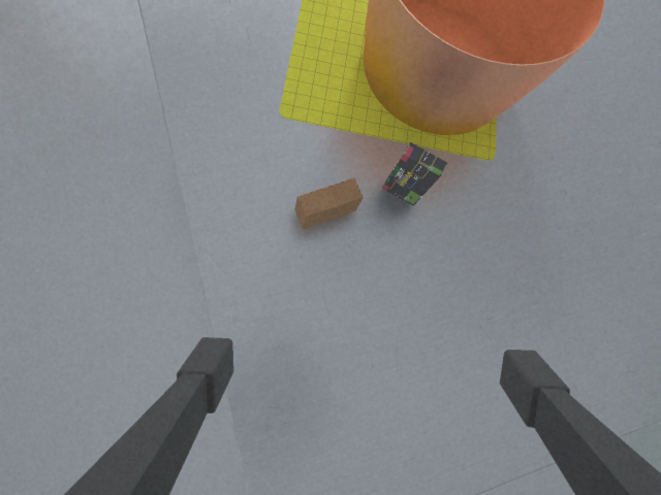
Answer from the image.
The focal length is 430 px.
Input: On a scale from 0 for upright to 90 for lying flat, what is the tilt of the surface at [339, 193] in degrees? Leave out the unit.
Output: 90
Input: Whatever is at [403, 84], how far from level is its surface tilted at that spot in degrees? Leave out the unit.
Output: 83
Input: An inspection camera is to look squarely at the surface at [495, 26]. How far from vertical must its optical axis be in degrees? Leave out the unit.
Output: 80
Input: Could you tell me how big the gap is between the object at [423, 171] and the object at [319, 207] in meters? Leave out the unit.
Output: 0.038
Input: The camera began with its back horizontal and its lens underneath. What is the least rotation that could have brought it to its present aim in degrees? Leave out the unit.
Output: 18
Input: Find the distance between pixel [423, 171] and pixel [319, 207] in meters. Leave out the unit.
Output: 0.104
